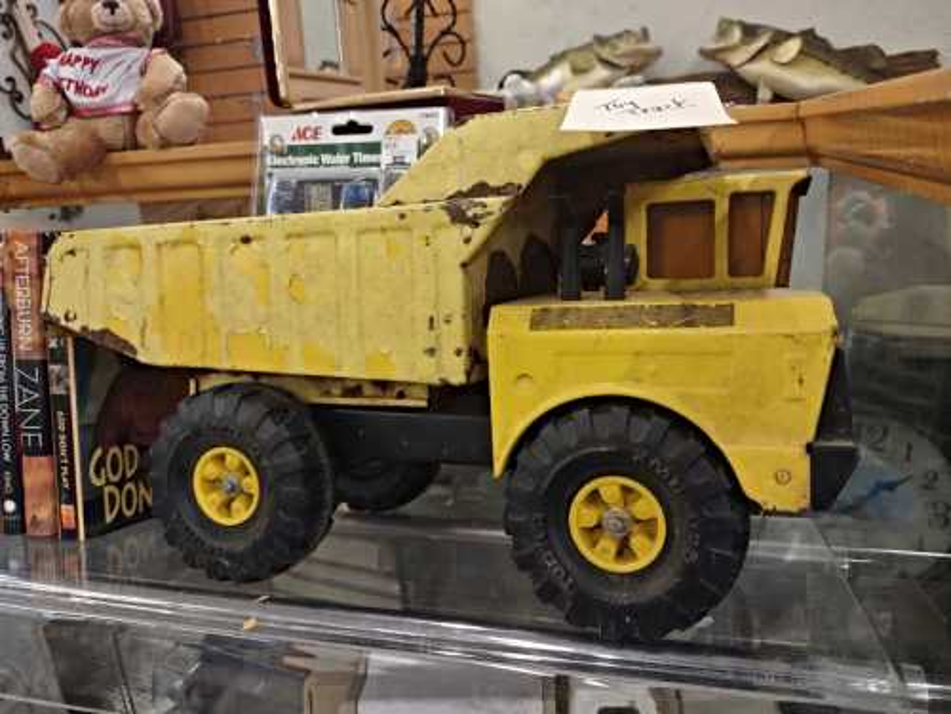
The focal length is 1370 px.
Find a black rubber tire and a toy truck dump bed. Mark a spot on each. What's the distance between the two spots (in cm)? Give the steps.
Black rubber tire: pixel (676, 492), depth ≈ 72.3 cm
Toy truck dump bed: pixel (354, 263), depth ≈ 78.2 cm
Difference in the image plane ≈ 21.4 cm
Depth difference = 78.2 - 72.3 = 5.9 cm
Distance = sqrt(difference in the image plane^2 + depth difference^2) = sqrt(21.4^2 + 5.9^2) = 22.2 cm
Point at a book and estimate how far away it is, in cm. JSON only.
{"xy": [61, 429], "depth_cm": 92.6}
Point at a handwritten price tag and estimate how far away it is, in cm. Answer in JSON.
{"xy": [645, 109], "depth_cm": 72.5}
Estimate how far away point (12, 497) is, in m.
0.943
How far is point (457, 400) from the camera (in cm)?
80.7
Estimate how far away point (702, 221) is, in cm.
79.7
